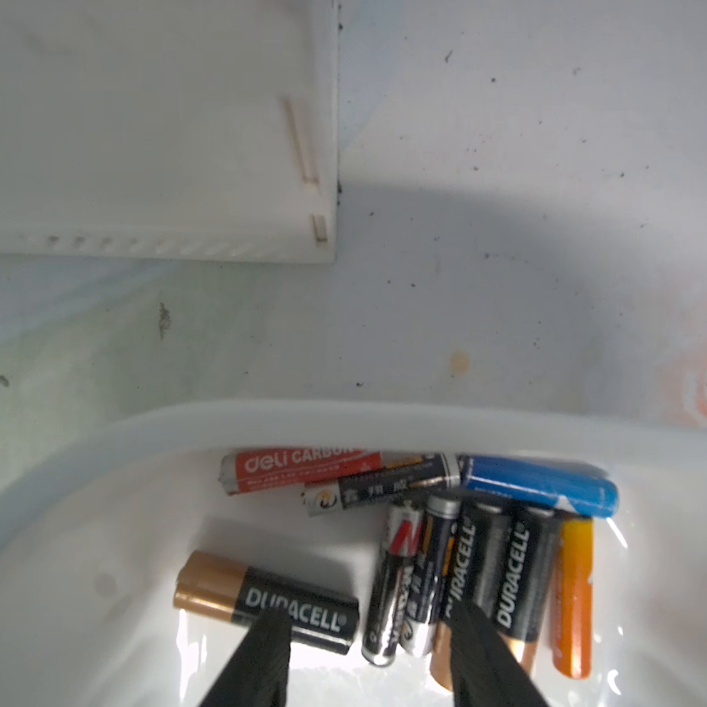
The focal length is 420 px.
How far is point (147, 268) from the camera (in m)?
0.114
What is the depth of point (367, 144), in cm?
11.3
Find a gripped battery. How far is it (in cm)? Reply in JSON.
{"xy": [405, 516], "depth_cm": 11.2}
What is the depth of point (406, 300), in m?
0.116
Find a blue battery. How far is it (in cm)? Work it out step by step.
Pixel: (580, 493)
Edge pixels: (461, 476), (618, 496)
Size in pixels = √((618 - 461)² + (496 - 476)²) = 158 px
Physical size ≈ 4.2 cm
Depth = focal length · physical size / size in pixels = 420 · 4.2 / 158 = 11.2 cm
